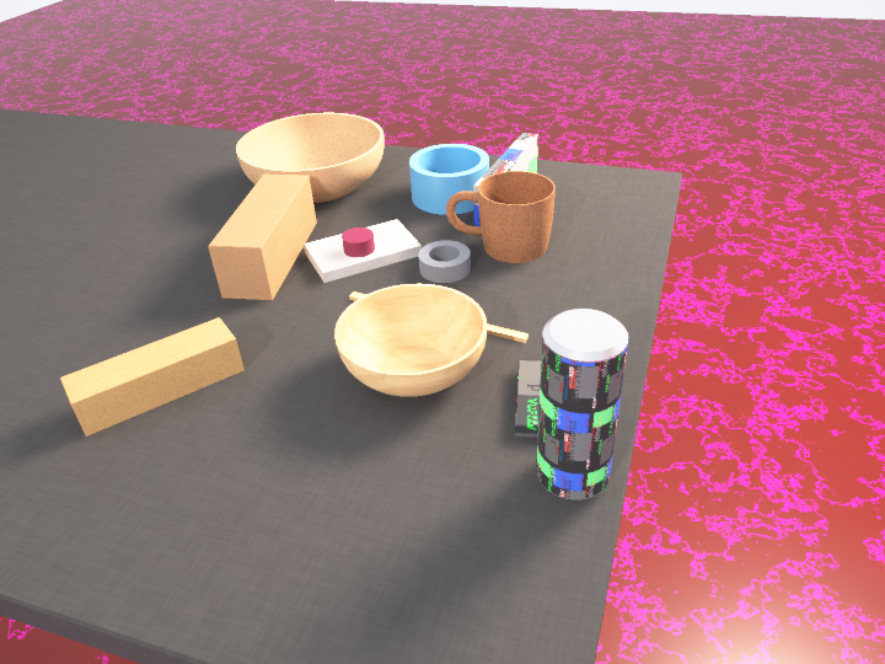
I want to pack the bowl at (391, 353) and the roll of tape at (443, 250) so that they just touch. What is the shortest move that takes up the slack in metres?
0.079 metres

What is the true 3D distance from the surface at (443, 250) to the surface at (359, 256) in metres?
0.088 metres

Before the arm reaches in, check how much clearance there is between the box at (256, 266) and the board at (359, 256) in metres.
0.006 metres

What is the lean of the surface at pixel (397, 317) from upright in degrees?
35 deg

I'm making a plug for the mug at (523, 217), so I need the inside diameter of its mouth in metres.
0.076 metres

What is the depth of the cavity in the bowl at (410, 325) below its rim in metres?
0.046 metres

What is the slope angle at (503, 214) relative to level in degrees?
89 deg

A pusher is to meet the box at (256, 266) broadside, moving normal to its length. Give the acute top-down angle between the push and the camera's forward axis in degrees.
82 deg

